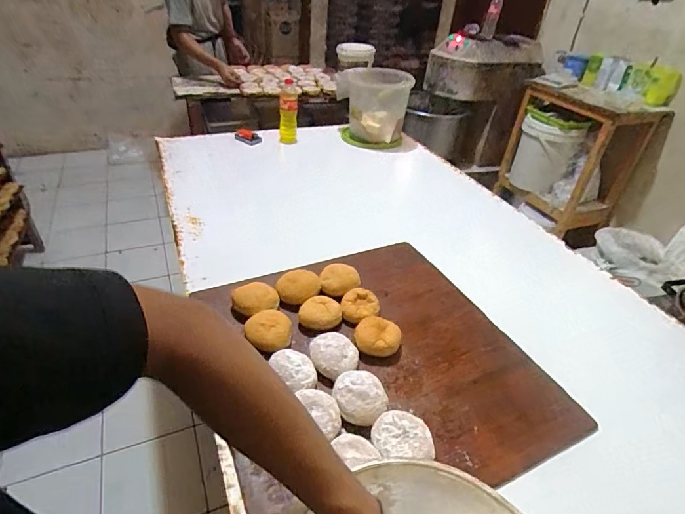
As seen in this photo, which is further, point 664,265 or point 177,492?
point 664,265

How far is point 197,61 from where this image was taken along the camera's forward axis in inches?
82.53

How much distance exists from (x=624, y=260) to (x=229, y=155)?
5.928ft

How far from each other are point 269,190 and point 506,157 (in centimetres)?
148.5

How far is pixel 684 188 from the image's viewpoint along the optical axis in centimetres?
204.3

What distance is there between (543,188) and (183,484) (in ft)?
7.383

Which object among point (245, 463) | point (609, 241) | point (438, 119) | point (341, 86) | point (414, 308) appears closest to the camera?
point (245, 463)

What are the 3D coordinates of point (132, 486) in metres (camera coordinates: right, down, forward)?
(-0.644, 0.702, 1.228)

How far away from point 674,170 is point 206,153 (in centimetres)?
223.0

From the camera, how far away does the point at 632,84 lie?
2030 mm

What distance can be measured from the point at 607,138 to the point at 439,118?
0.884m

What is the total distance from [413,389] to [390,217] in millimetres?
1162

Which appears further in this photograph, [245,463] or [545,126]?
[545,126]

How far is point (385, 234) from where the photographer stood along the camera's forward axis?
6.176ft

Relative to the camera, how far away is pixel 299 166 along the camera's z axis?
172.8cm

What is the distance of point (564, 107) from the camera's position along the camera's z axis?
2.128 m

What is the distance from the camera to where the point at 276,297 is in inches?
32.82

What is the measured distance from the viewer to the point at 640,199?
2.201 metres

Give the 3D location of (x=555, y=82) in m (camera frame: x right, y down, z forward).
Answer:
(1.140, -0.936, 2.234)

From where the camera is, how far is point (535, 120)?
2.242 meters

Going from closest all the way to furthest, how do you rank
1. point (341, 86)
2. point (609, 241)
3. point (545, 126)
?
point (341, 86) < point (609, 241) < point (545, 126)

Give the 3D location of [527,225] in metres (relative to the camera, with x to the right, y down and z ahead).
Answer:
(0.558, -0.097, 1.258)

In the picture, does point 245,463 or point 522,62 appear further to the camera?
point 522,62
